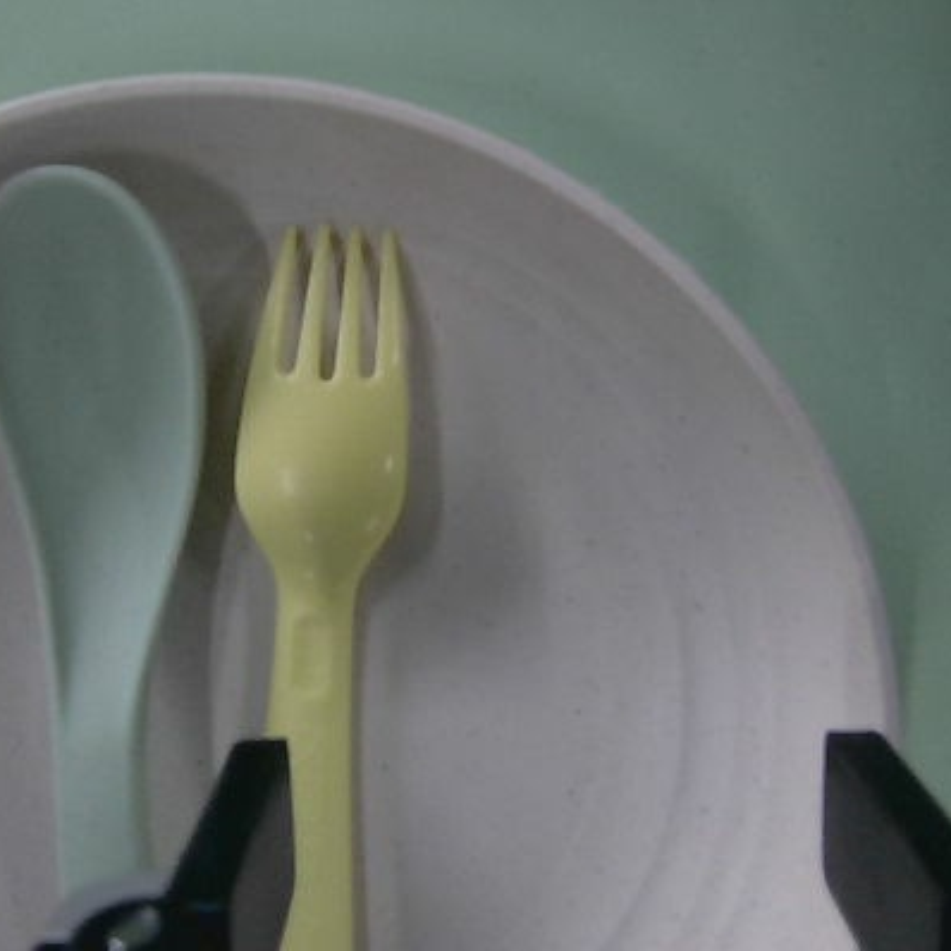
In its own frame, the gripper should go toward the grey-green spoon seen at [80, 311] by 7.5 cm left and 6.7 cm up.
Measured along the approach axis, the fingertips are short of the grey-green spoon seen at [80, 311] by 2.3 cm.
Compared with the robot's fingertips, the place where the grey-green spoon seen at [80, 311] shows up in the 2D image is higher.
